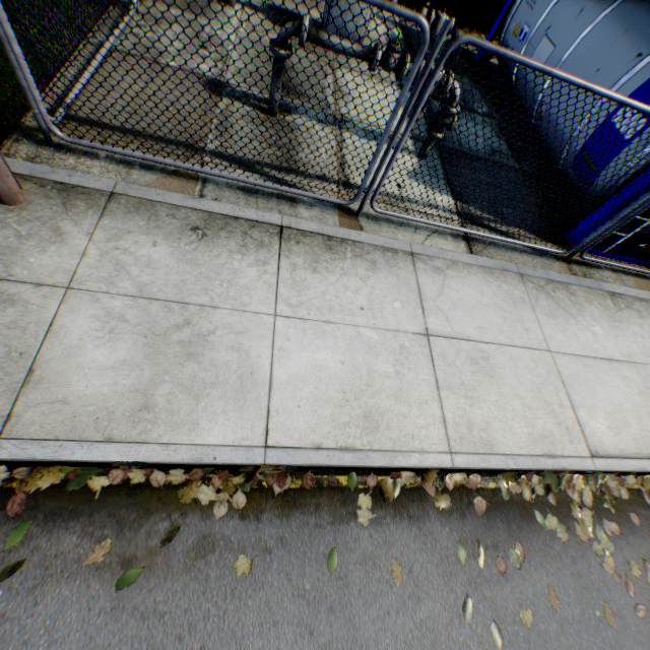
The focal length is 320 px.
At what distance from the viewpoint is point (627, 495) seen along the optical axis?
152 inches

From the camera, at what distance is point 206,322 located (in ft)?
10.6

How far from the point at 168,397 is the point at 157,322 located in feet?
2.47

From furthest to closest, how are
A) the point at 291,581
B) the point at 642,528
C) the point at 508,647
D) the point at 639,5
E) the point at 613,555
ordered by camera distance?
the point at 639,5 → the point at 642,528 → the point at 613,555 → the point at 508,647 → the point at 291,581

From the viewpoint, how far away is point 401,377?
3562 mm

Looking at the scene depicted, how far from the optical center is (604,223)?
15.9ft

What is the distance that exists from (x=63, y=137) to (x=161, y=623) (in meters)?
4.71

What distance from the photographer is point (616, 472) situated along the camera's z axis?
3.83 meters

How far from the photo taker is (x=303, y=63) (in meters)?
6.39

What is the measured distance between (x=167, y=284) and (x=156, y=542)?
226 centimetres

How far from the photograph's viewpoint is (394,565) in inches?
112

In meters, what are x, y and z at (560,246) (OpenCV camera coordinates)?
(4.19, -1.40, 5.79)

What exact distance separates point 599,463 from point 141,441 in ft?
15.8

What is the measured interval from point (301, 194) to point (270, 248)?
0.94m

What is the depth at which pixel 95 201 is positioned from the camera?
3.55 m

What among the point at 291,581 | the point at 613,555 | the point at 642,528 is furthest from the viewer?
the point at 642,528

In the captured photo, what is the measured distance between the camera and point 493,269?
16.2 ft

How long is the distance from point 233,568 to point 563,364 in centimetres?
453

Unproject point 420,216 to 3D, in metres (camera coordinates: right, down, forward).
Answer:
(1.38, -1.56, 4.69)

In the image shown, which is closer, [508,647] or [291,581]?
[291,581]

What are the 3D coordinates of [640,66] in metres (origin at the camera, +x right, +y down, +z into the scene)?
(4.86, -3.99, 5.01)

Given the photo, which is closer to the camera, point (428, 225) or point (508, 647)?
point (508, 647)

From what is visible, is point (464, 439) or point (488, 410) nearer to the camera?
point (464, 439)
